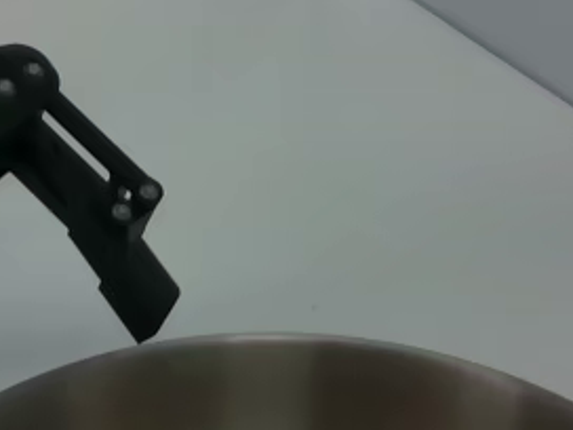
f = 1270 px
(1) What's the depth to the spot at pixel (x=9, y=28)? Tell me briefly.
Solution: From where the picture was taken, the spot at pixel (x=9, y=28) is about 0.764 meters away.
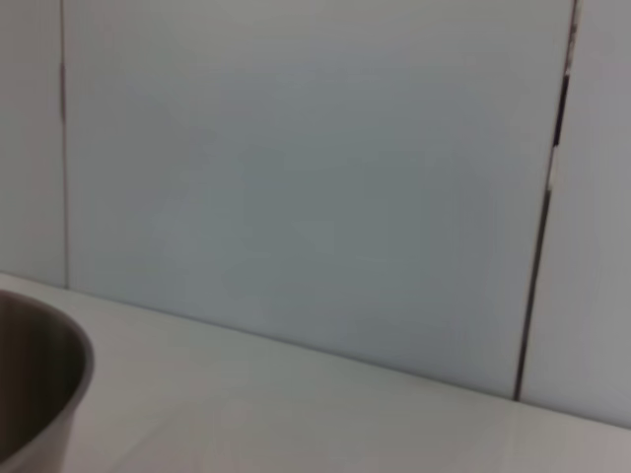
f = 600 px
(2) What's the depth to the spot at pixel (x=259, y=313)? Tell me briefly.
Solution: From where the picture was taken, the spot at pixel (x=259, y=313) is about 0.483 meters away.
